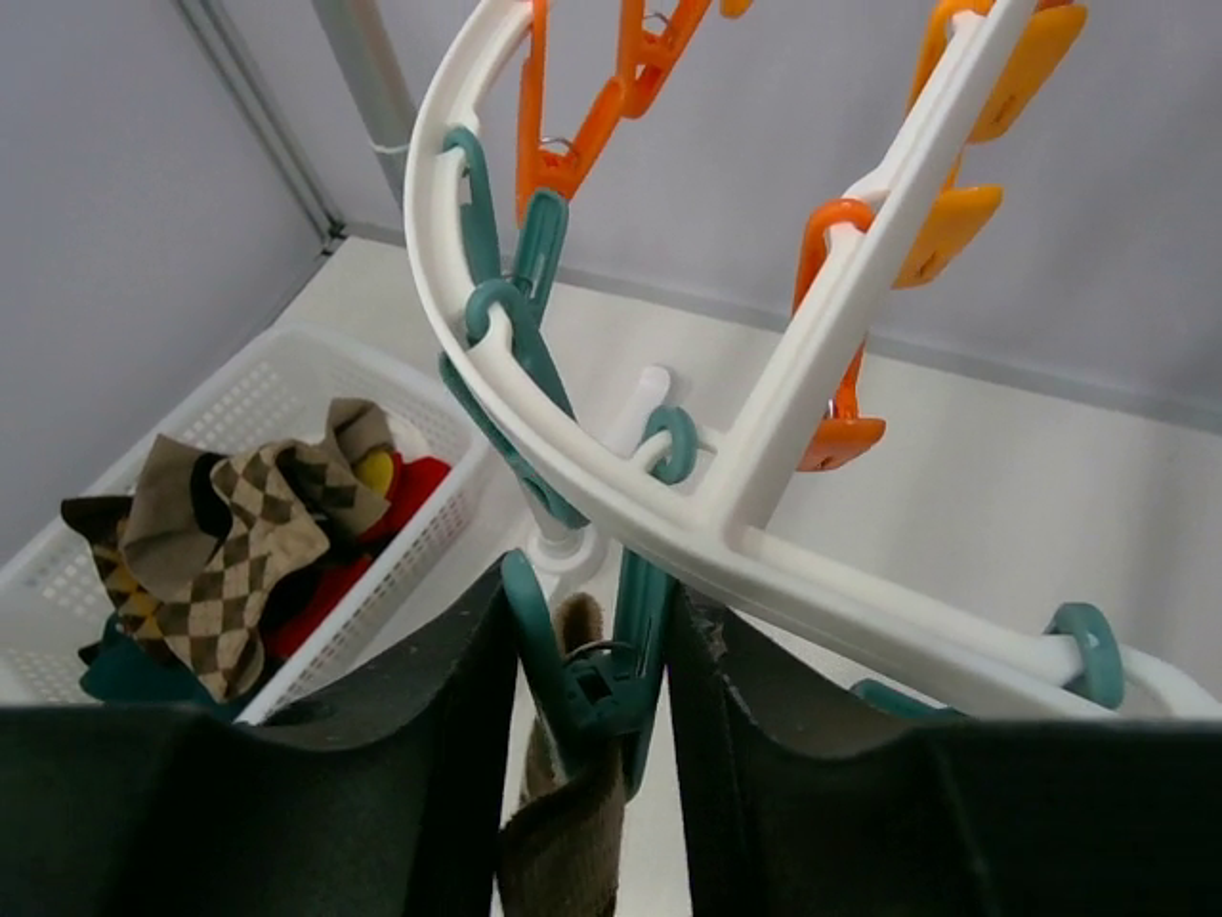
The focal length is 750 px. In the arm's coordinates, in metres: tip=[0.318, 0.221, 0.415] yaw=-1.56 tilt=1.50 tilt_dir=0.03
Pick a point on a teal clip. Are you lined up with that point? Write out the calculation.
Teal clip: pixel (583, 669)
Spot straight below the gripper: (592, 566)
Offset right in the image ≈ -0.001 m
Offset up in the image ≈ -0.022 m
Image right, in the arm's axes = (cos(yaw), sin(yaw)) = (cos(-1.56), sin(-1.56)) = (0.011, -1.000)
Image up, in the arm's axes = (-sin(yaw), cos(yaw)) = (1.000, 0.011)
Move = offset right * image right + offset up * image up = -0.001 * (0.011, -1.000) + (-0.022) * (1.000, 0.011) = (-0.022, 0.001) m
Target = tip + move = (0.318, 0.221) + (-0.022, 0.001) = (0.296, 0.222) m
Distance to move = sqrt((-0.022)^2 + 0.001^2) = 0.022 m
Lined up (within 0.02 m)? 0.022 >= 0.02, so no
